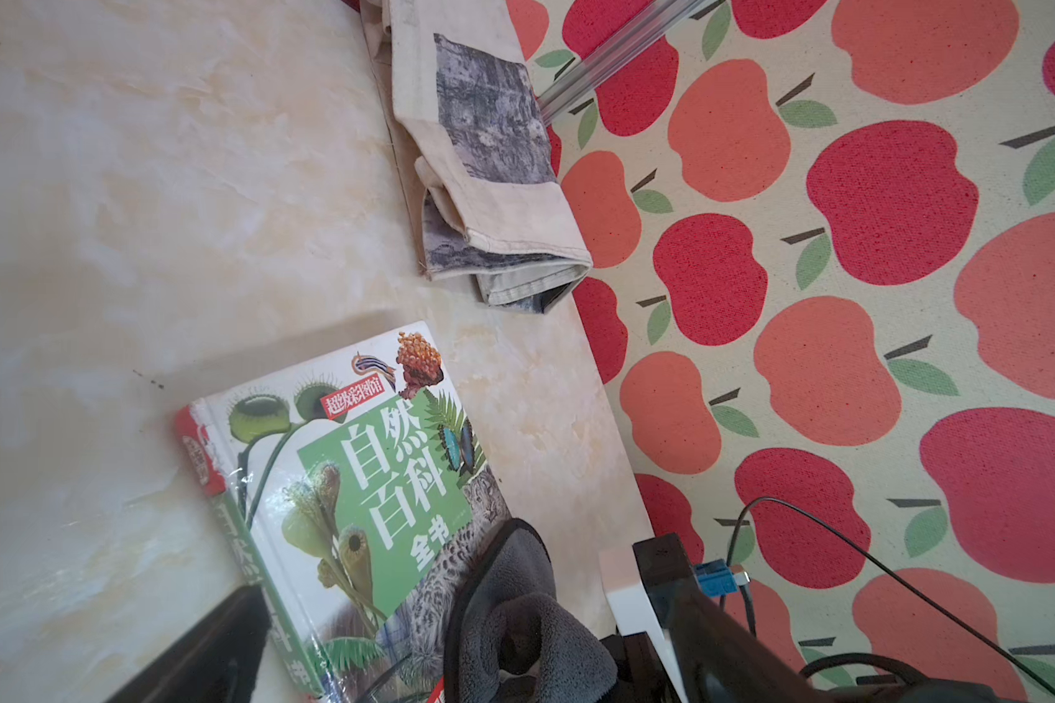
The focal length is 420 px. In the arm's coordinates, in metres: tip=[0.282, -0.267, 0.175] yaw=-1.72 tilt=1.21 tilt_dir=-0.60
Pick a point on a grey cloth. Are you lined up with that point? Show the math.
Grey cloth: pixel (531, 669)
Spot straight below the gripper: (195, 614)
Offset right in the image ~ 0.164 m
Offset up in the image ~ -0.025 m
Image right, in the arm's axes = (cos(yaw), sin(yaw)) = (cos(-1.72), sin(-1.72)) = (-0.149, -0.989)
Image up, in the arm's axes = (-sin(yaw), cos(yaw)) = (0.989, -0.149)
Move = offset right * image right + offset up * image up = 0.164 * (-0.149, -0.989) + (-0.025) * (0.989, -0.149) = (-0.049, -0.158) m
Target = tip + move = (0.282, -0.267) + (-0.049, -0.158) = (0.233, -0.425) m
Length of the move = sqrt((-0.049)**2 + (-0.158)**2) = 0.165 m
Lined up (within 0.02 m)? 0.165 >= 0.02, so no
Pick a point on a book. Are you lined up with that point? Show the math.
Book: pixel (336, 454)
Spot straight below the gripper: (195, 614)
Offset right in the image ~ 0.040 m
Offset up in the image ~ 0.074 m
Image right, in the arm's axes = (cos(yaw), sin(yaw)) = (cos(-1.72), sin(-1.72)) = (-0.149, -0.989)
Image up, in the arm's axes = (-sin(yaw), cos(yaw)) = (0.989, -0.149)
Move = offset right * image right + offset up * image up = 0.040 * (-0.149, -0.989) + 0.074 * (0.989, -0.149) = (0.067, -0.051) m
Target = tip + move = (0.282, -0.267) + (0.067, -0.051) = (0.349, -0.318) m
Length of the move = sqrt(0.067**2 + (-0.051)**2) = 0.084 m
Lined up (within 0.02 m)? 0.084 >= 0.02, so no
